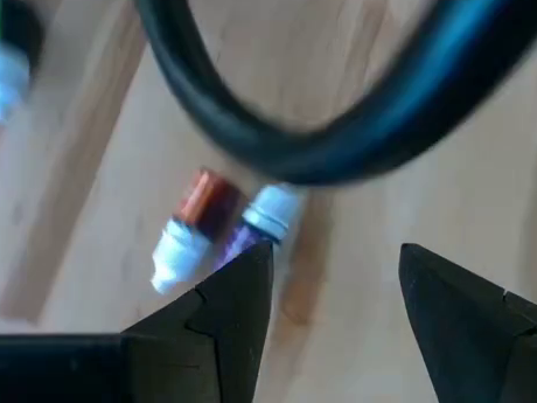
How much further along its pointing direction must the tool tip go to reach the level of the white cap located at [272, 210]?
3.6 cm
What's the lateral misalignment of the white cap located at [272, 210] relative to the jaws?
2.4 cm left
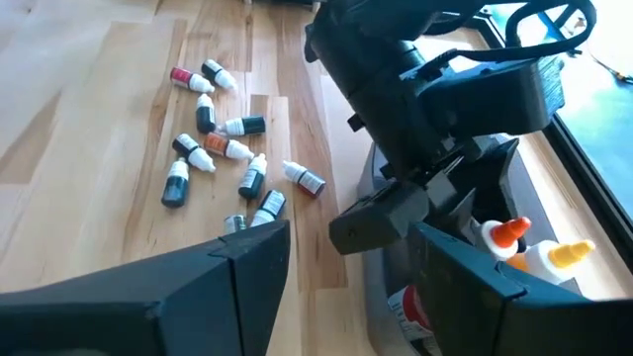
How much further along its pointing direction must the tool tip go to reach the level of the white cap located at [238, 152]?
20.6 cm
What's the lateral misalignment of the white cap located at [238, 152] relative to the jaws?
9.3 cm left
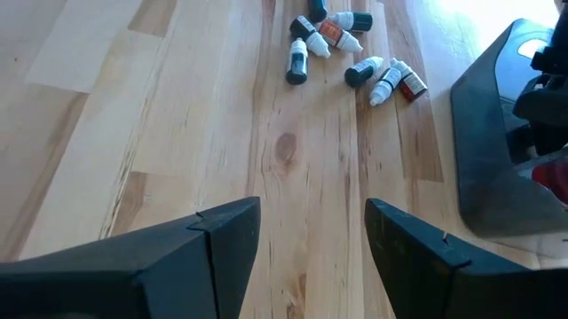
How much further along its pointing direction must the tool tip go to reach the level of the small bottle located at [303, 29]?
20.7 cm
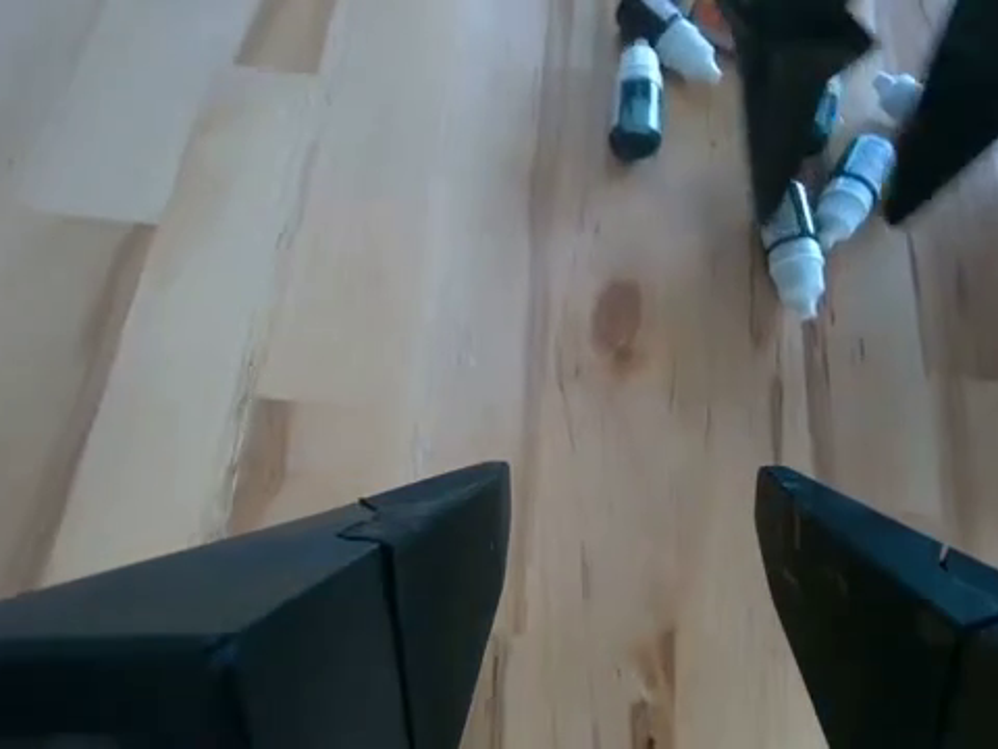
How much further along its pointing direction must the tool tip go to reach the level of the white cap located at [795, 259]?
12.7 cm
